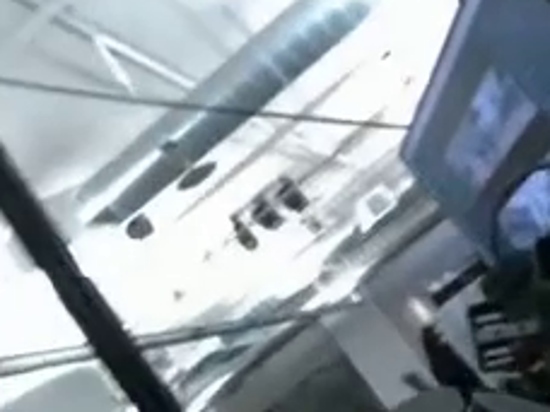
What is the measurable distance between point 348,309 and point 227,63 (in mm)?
1680

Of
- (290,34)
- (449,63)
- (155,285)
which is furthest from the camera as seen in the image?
(155,285)

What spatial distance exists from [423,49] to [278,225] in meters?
1.37

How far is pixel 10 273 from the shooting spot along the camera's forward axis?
14.308ft

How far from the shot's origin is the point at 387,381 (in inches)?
183.74

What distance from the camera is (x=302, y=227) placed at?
4898 millimetres

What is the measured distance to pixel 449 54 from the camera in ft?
4.29

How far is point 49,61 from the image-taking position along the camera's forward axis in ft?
11.81

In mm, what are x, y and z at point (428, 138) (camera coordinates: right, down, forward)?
(298, -130, 1511)

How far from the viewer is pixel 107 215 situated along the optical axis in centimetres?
428.2

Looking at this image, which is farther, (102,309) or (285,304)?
(285,304)

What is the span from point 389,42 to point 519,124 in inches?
130.10

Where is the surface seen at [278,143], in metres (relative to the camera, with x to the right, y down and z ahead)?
(0.036, -0.356, 4.651)

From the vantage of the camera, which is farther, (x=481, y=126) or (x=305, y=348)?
(x=305, y=348)

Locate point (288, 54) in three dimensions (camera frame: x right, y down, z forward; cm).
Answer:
(8.2, -75.9, 408.4)

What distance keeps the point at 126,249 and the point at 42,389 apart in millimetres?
916

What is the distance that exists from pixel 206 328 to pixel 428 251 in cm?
144.3

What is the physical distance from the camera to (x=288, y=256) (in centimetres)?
489.9

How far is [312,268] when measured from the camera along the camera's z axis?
4885mm

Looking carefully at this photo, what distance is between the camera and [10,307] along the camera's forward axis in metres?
4.50

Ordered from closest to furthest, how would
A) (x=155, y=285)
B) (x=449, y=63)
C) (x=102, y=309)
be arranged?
(x=102, y=309) → (x=449, y=63) → (x=155, y=285)

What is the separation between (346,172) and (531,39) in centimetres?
387.2

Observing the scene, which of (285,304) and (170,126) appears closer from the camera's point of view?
(170,126)
